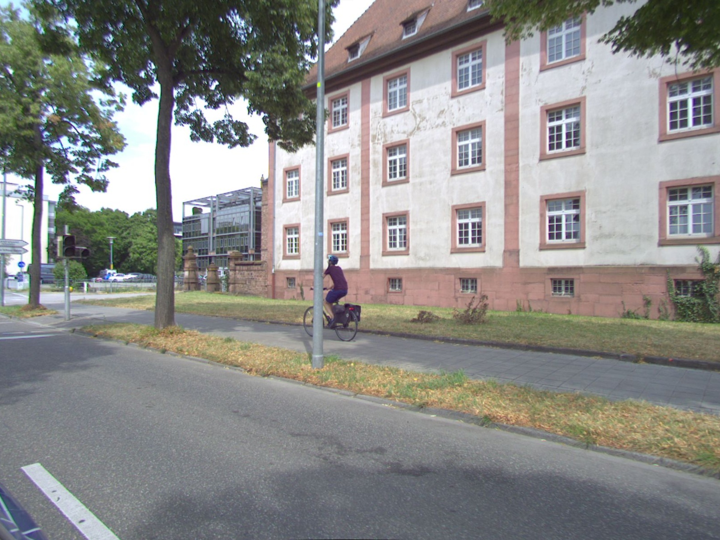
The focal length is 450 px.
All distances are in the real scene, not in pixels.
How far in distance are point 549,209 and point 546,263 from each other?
6.55ft

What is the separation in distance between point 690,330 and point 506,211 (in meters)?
8.79

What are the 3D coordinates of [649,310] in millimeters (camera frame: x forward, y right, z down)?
(14833, 9412, 1292)

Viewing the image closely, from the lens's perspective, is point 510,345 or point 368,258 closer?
point 510,345

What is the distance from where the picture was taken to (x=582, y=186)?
16203 mm

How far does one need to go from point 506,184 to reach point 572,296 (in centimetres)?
490

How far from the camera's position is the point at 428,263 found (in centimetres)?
2027

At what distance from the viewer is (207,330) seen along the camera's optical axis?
1145cm

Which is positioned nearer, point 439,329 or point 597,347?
point 597,347

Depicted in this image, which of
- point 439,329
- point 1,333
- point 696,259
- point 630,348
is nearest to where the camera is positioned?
point 630,348

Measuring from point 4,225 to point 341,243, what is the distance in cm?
8045

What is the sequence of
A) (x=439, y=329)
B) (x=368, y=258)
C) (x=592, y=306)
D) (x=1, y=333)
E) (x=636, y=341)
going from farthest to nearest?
1. (x=368, y=258)
2. (x=592, y=306)
3. (x=1, y=333)
4. (x=439, y=329)
5. (x=636, y=341)

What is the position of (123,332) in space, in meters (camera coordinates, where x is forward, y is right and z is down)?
(11.04, -5.86, 1.52)

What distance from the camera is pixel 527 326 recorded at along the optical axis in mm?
10845

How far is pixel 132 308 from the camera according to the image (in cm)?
1894

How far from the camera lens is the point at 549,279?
1685 centimetres

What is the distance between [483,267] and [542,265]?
2.36 m

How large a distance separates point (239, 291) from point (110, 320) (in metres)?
14.7

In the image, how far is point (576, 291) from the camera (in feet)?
53.4

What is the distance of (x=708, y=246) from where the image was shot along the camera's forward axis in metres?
13.9

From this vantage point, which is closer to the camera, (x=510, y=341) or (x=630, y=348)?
(x=630, y=348)

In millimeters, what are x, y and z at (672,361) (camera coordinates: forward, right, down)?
(7069, 4839, 1370)

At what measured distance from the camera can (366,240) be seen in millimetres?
22554
